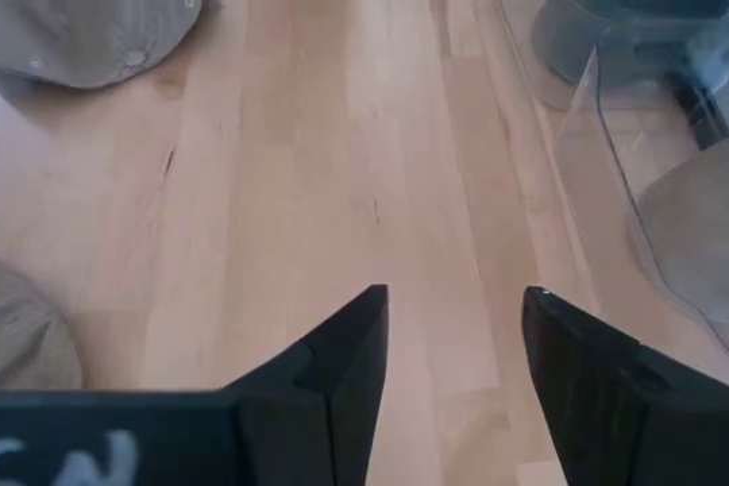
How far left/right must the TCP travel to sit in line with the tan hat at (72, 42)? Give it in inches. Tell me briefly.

11.9 in left, more or less.

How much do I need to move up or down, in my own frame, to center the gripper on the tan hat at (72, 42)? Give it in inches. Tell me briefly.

About 3.3 in up.

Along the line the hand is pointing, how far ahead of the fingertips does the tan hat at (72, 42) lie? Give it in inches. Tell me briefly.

Something like 12.3 in.

